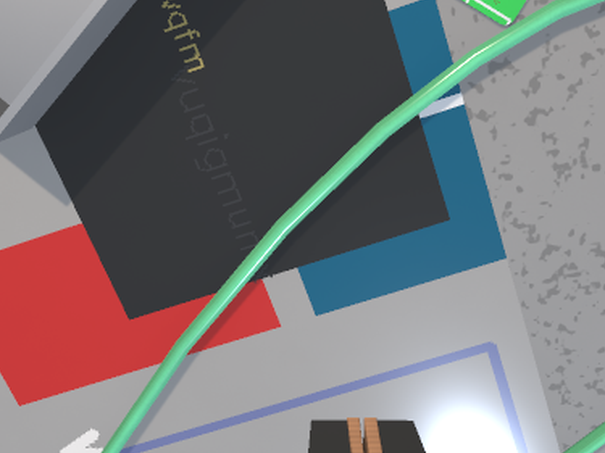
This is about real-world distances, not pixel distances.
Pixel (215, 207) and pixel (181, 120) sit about 0.03m from each other.
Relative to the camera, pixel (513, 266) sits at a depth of 0.21m.
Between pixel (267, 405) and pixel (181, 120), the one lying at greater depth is pixel (267, 405).
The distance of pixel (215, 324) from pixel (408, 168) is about 0.09m.
